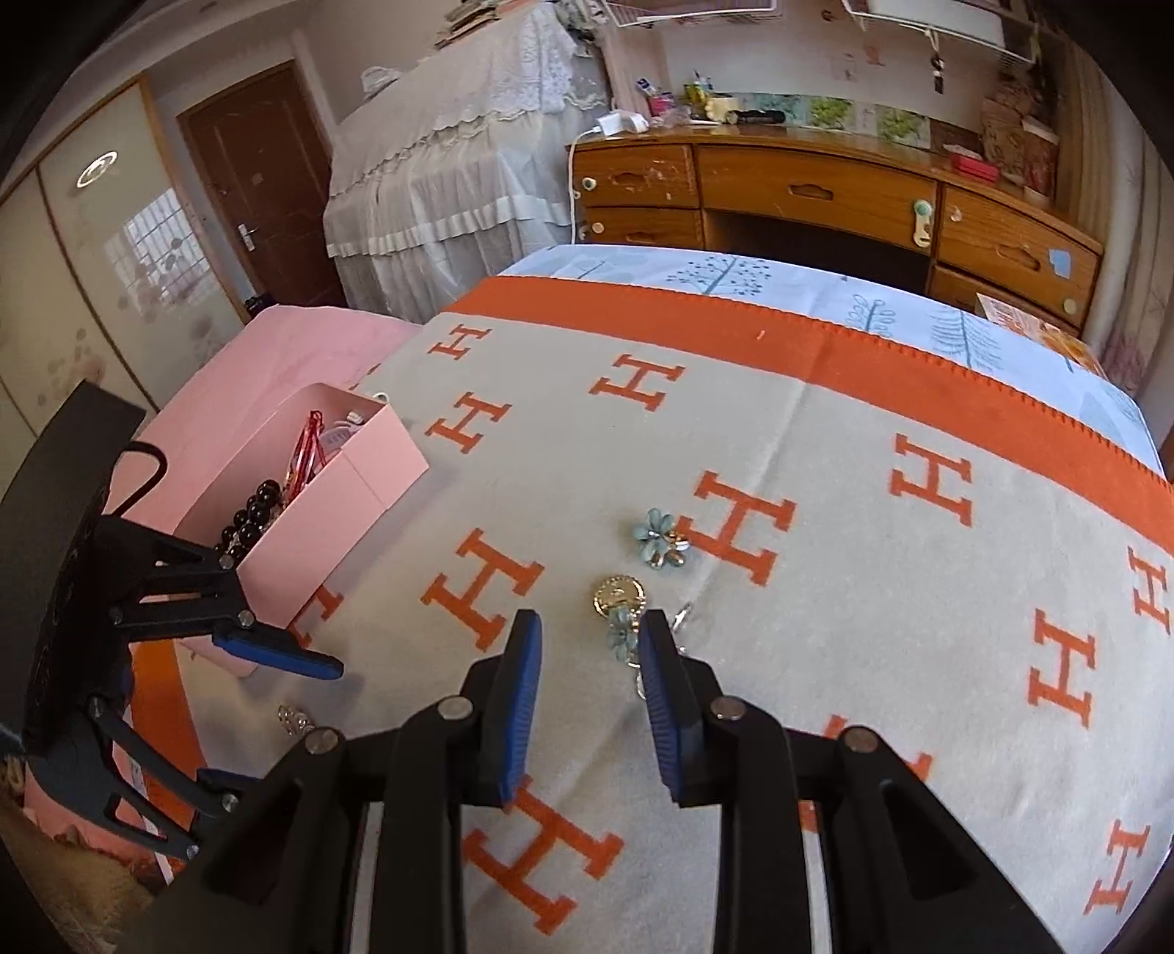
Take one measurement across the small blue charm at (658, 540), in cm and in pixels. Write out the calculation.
Physical size: about 2.2 cm
Edge pixels: (647, 518), (672, 565)
Size in the image = sqrt((672 - 647)^2 + (565 - 518)^2) = 53 px
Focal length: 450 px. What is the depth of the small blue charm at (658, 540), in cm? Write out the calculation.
Depth = focal length * physical size / size in the image = 450 * 2.2 / 53 = 18.7 cm
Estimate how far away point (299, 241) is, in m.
2.20
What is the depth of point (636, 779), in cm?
12.8
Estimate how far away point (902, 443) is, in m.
0.19
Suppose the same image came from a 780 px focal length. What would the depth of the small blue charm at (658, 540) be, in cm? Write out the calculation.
Depth = focal length * physical size / size in the image = 780 * 2.2 / 53 = 32.4 cm
